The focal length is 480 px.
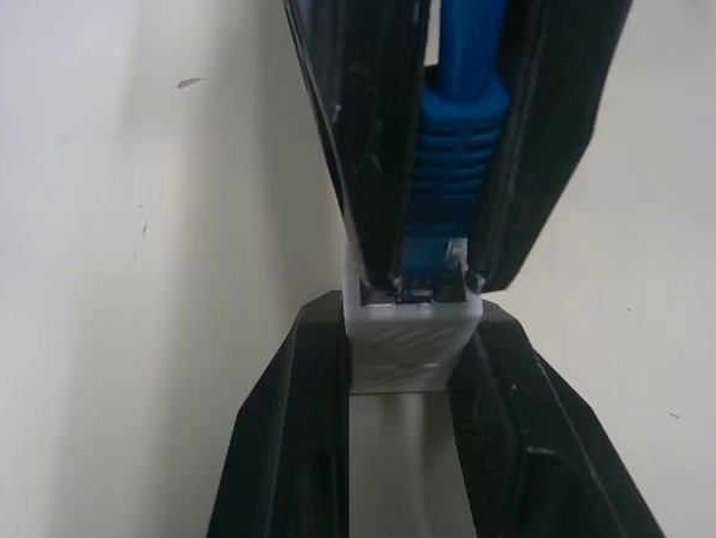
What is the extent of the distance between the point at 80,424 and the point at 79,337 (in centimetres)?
1.9

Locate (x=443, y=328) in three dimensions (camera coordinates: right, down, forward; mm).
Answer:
(13, 9, 73)

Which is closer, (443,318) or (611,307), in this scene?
(443,318)

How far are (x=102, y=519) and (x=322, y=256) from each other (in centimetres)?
6.9

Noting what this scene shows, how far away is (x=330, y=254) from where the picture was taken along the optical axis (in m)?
0.112

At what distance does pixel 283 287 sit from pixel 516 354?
0.057 meters

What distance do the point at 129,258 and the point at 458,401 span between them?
0.081 metres

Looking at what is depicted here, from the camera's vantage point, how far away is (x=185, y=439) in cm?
9.6

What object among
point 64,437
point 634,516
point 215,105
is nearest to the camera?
point 634,516

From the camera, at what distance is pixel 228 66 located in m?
0.137

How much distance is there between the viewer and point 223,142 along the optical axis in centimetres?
12.7

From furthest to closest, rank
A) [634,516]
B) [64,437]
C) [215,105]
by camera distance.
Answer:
[215,105]
[64,437]
[634,516]

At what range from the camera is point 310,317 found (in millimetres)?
79

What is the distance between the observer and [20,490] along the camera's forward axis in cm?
9.2

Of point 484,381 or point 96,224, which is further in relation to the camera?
point 96,224

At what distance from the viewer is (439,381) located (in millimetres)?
88

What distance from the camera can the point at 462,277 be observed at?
72mm

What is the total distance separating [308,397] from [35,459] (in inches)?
2.70

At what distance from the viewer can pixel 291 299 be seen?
0.355ft

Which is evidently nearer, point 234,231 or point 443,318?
point 443,318

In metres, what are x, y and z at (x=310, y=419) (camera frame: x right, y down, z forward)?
(-0.006, 0.019, 0.062)

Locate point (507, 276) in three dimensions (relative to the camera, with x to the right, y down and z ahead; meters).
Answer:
(0.019, 0.001, 0.061)
